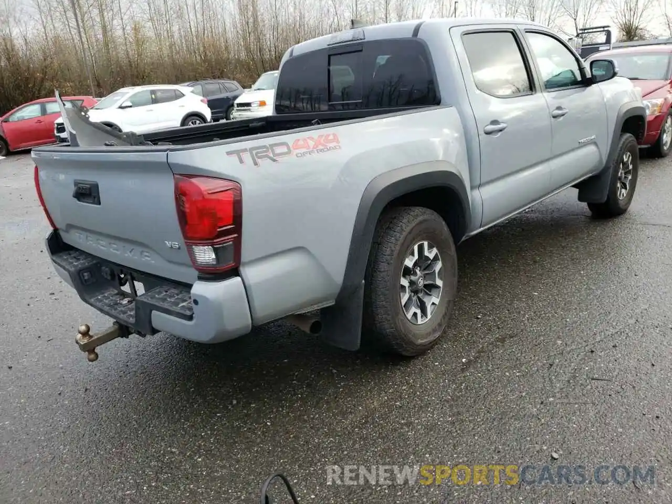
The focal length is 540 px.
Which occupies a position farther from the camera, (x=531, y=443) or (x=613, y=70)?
(x=613, y=70)

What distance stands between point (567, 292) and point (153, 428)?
3.00m

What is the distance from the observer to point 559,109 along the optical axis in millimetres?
4262

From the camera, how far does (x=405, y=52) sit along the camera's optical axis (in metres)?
3.59

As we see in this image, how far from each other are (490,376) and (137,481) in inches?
75.2

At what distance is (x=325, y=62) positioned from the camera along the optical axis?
4203mm

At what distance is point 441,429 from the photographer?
265 centimetres

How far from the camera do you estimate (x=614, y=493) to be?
86.3 inches

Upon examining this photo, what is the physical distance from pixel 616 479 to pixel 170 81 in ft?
93.3

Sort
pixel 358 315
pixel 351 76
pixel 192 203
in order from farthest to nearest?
pixel 351 76 > pixel 358 315 > pixel 192 203

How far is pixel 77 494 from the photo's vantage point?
2.42 meters

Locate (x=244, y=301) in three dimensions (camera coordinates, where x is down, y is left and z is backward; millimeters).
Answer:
(215, 401, -2355)

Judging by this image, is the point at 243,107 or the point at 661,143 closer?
the point at 661,143

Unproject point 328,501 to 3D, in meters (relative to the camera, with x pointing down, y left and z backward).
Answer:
(1.06, 0.03, -2.28)

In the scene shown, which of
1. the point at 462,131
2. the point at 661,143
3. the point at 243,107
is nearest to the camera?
the point at 462,131

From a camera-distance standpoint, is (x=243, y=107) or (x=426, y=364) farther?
(x=243, y=107)

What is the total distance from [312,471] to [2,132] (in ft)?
55.7

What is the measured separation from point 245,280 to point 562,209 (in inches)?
192

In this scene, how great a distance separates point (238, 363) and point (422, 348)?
1.16 meters

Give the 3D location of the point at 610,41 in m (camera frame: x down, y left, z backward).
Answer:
(-10.06, -13.09, -25.70)

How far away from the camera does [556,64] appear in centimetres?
449

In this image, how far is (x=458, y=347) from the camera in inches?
133

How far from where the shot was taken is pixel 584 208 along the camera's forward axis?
616 cm
